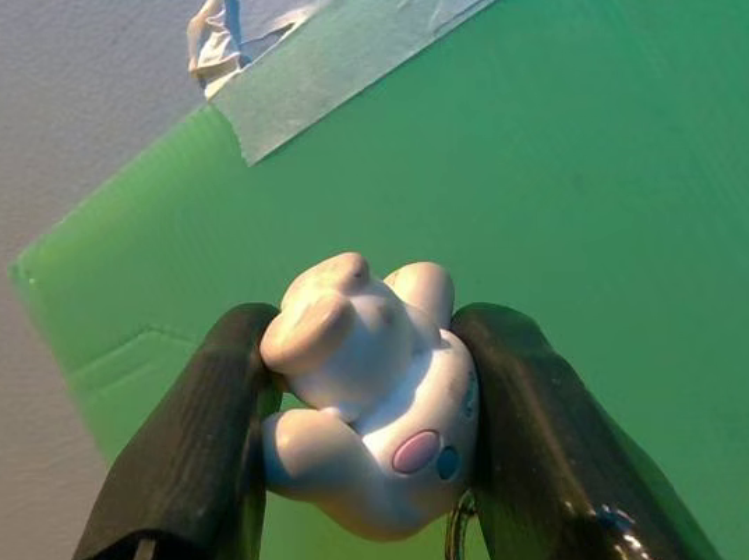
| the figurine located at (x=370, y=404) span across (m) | 0.025 |
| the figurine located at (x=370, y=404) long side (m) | 0.038 |
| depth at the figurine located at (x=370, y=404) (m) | 0.076 |
